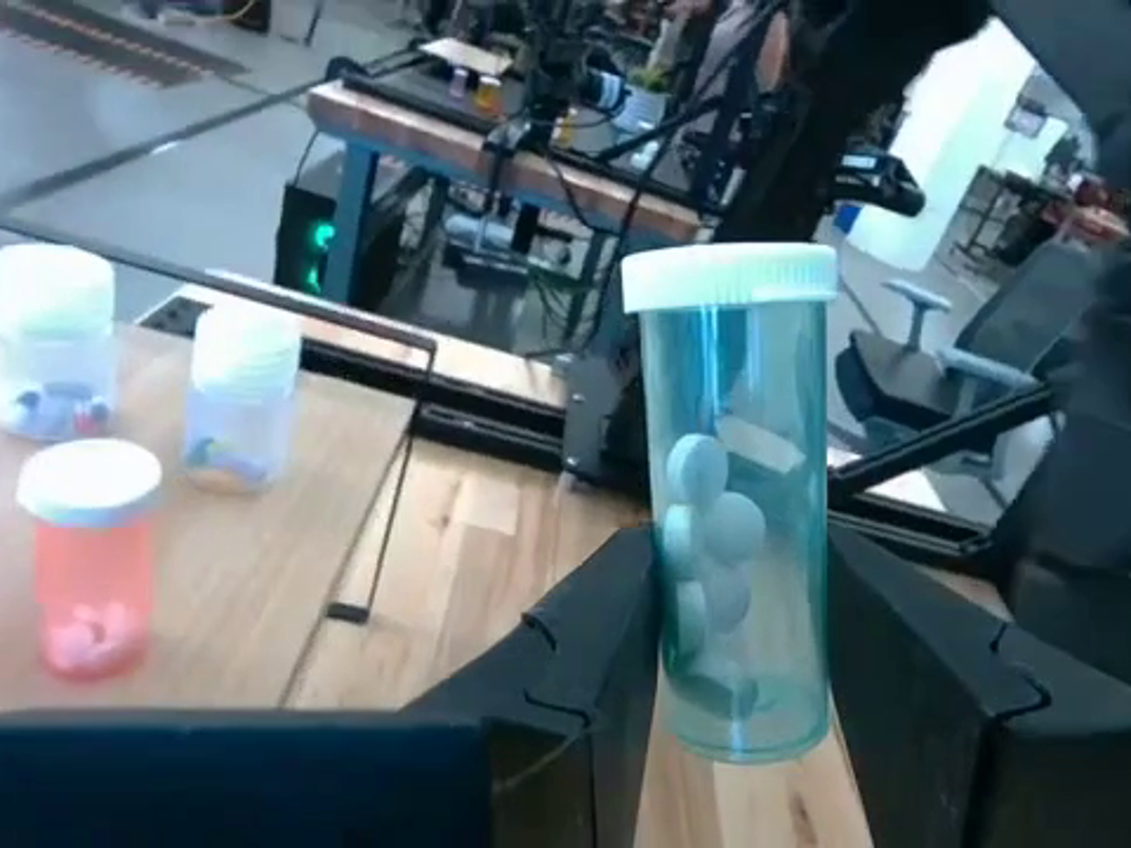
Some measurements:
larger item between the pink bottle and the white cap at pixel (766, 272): pink bottle
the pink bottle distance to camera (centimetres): 18.4
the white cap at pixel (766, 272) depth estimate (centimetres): 8.5
